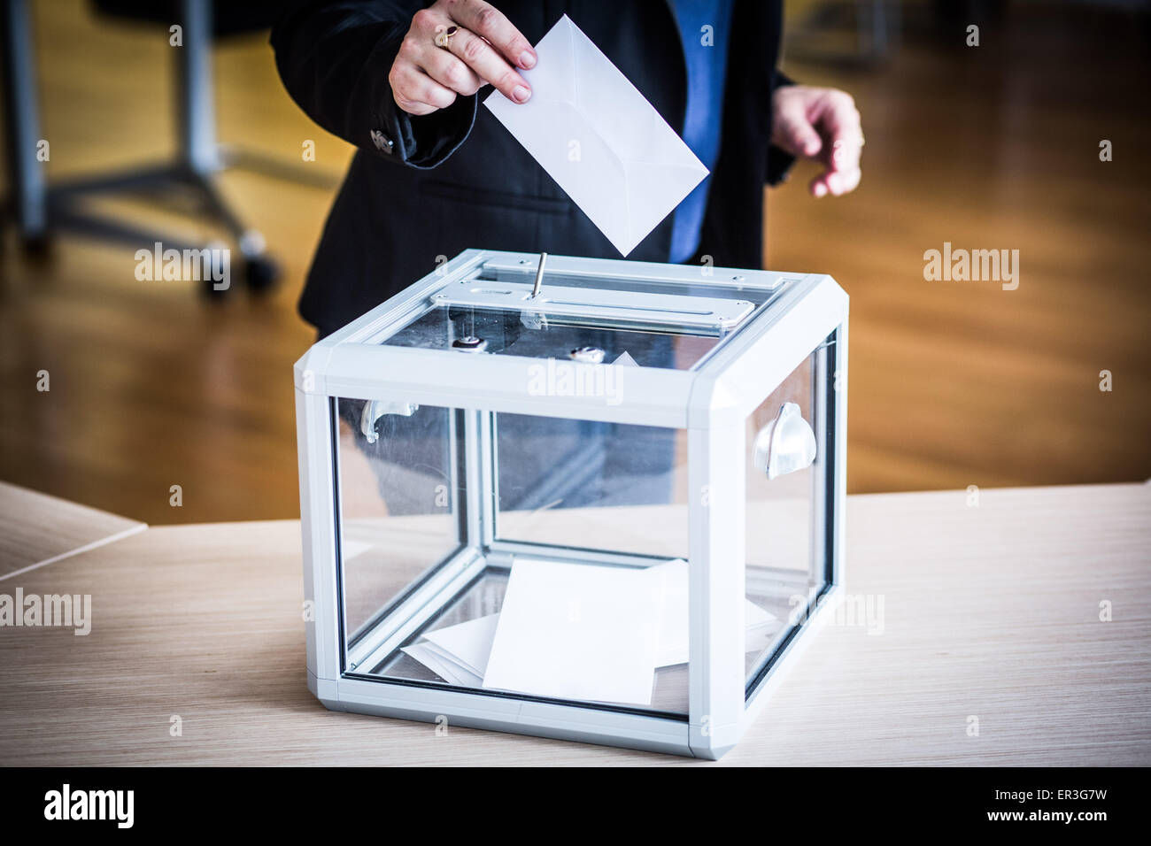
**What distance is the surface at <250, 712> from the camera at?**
1.627 metres.

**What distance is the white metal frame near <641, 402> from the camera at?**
1.452 metres.

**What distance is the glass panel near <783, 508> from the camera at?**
1.664 metres.

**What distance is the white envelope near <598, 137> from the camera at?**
1.595 metres.

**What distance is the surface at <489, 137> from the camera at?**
2.016 metres.

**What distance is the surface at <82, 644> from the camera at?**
1.737 metres.

